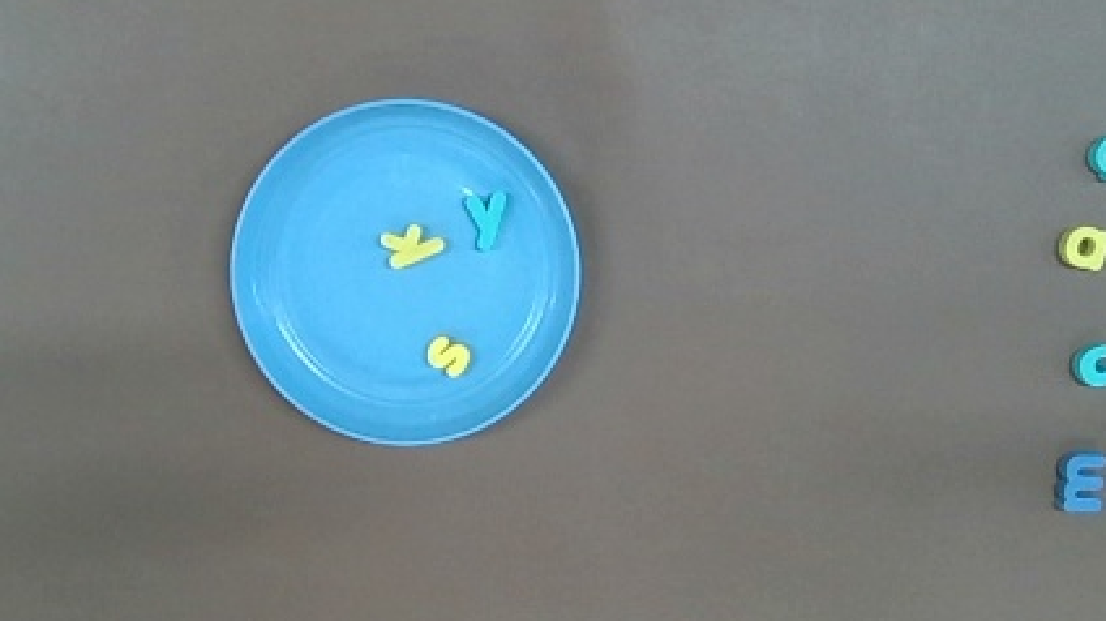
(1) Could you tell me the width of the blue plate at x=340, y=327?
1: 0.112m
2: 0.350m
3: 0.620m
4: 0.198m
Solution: 4: 0.198m
